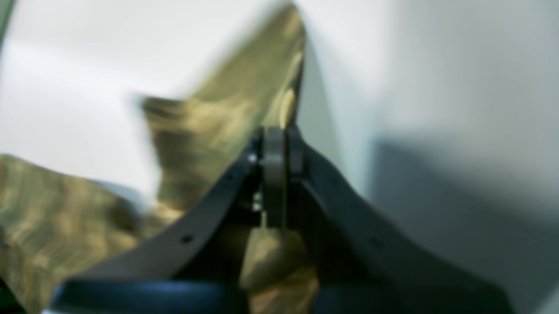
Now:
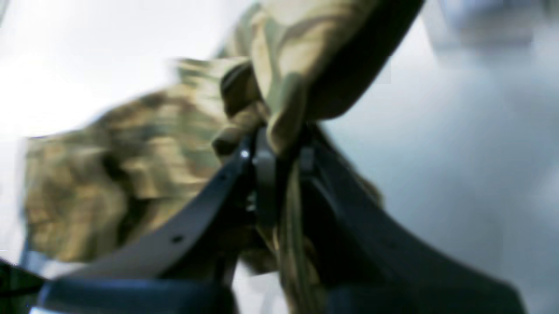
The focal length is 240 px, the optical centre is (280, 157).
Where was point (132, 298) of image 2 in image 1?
on the gripper
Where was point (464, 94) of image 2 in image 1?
out of view
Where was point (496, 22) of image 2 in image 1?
out of view
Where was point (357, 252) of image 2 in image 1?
on the gripper
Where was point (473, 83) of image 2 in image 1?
out of view
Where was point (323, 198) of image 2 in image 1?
on the gripper
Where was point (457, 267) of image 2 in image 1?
on the gripper
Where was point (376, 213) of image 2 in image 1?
on the gripper
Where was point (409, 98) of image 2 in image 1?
out of view
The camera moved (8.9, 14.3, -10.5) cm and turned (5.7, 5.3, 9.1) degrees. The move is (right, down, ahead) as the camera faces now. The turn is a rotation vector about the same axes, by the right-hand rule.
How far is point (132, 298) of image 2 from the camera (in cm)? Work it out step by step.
Same point in image 1: it moves with the camera, so can't triangulate
Estimated depth ≈ 3.6 cm
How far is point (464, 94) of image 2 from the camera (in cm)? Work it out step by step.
Same point in image 1: out of view, so can't triangulate
Estimated depth ≈ 17.1 cm
